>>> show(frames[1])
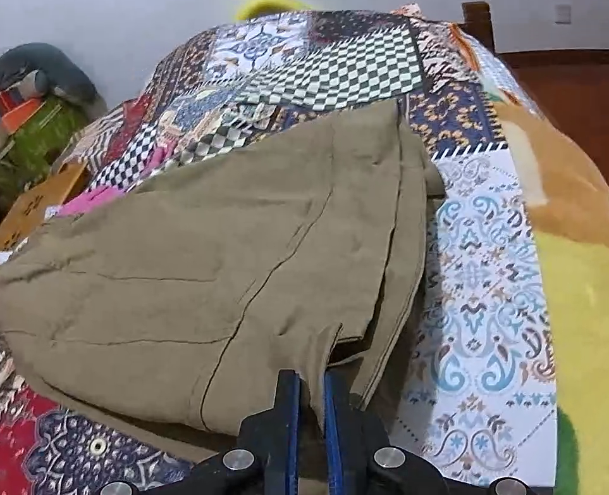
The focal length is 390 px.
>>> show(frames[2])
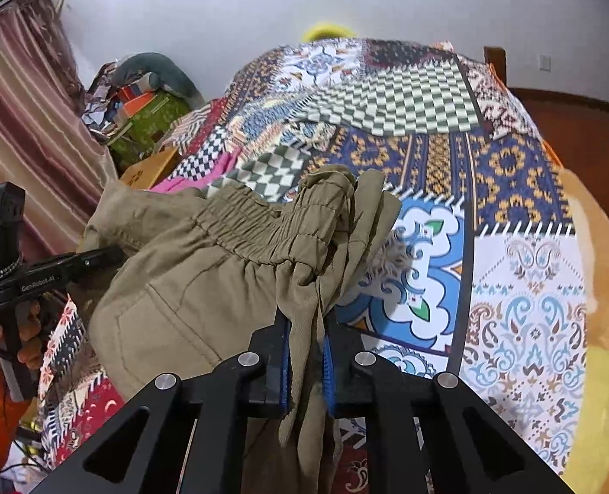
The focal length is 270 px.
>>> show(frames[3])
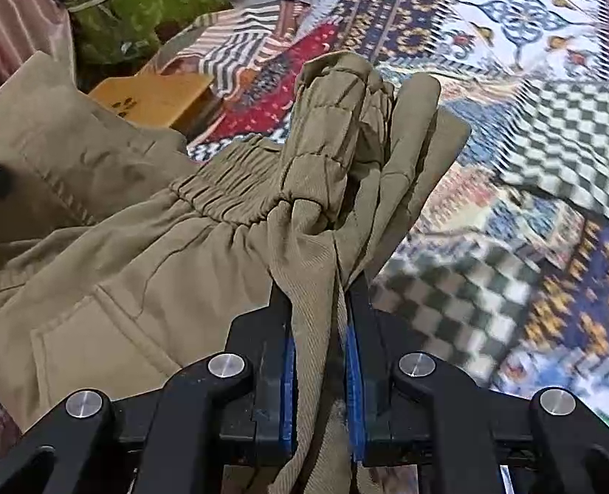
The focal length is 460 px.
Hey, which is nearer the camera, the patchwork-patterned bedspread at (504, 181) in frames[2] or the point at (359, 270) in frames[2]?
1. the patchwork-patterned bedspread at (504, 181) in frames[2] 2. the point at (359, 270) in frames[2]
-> 2
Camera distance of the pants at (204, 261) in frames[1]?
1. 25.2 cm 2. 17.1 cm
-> 1
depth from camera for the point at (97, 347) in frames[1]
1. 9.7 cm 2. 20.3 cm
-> 2
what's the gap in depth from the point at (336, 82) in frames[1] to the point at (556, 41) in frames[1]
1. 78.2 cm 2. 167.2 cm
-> 1
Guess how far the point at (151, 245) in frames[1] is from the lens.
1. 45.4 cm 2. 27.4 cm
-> 2
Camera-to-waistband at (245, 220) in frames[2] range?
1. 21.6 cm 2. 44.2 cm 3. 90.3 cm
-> 1
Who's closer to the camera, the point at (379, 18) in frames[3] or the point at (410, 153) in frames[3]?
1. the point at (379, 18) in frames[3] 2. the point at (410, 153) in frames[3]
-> 2
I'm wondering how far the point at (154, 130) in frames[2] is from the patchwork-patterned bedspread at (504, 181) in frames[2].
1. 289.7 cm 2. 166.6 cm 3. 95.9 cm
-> 2
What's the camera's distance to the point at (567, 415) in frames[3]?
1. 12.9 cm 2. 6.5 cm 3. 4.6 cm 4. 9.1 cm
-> 2
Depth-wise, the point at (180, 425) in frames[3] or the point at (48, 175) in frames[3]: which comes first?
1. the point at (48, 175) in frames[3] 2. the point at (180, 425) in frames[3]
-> 2
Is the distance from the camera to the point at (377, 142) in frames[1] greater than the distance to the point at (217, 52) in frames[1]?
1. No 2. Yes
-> 1
